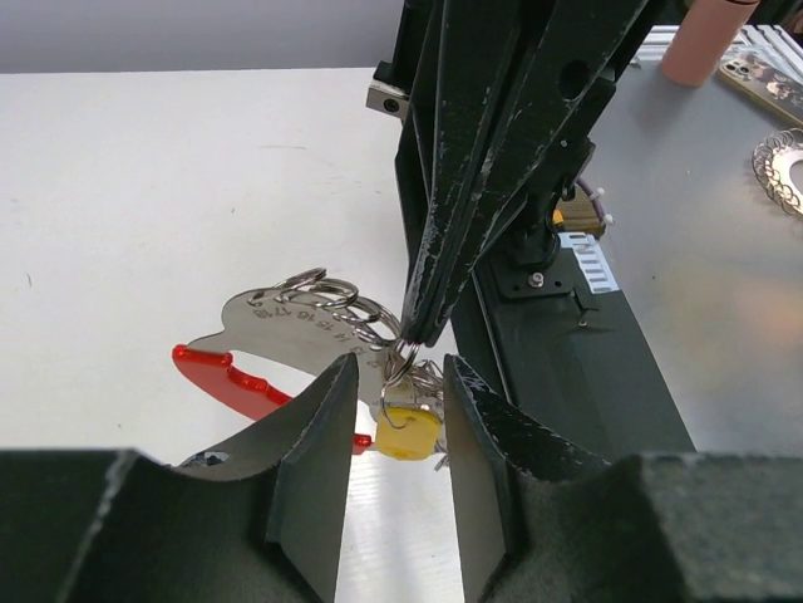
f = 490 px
Compare the silvery tag at [291, 332] and the red key at [232, 373]: which is nearer the fingertips? Answer in a sentence.
Answer: Of the silvery tag at [291, 332] and the red key at [232, 373], the one with less distance to the fingertips is the silvery tag.
